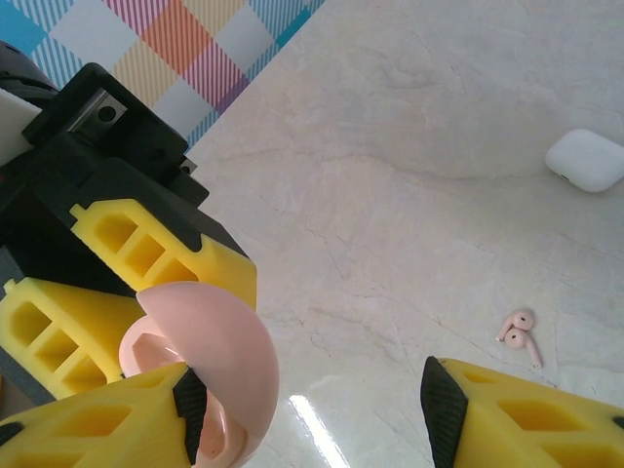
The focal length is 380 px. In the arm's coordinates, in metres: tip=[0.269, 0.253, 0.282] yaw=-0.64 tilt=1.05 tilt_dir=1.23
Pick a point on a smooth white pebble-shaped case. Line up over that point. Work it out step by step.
Smooth white pebble-shaped case: at (585, 161)
Going straight down, the gripper lands at: (471, 429)
Error right in the image ≈ 0.137 m
Error up in the image ≈ 0.199 m
Image right, in the arm's axes = (cos(yaw), sin(yaw)) = (cos(-0.64), sin(-0.64)) = (0.802, -0.597)
Image up, in the arm's axes = (-sin(yaw), cos(yaw)) = (0.597, 0.802)
Move = error right × image right + error up × image up = 0.137 × (0.802, -0.597) + 0.199 × (0.597, 0.802) = (0.229, 0.078) m
New position = tip + move = (0.269, 0.253) + (0.229, 0.078) = (0.498, 0.331) m
Length of the move = √(0.229² + 0.078²) = 0.242 m
Lined up to begin with (within 0.02 m)? 0.242 ≥ 0.02, so no
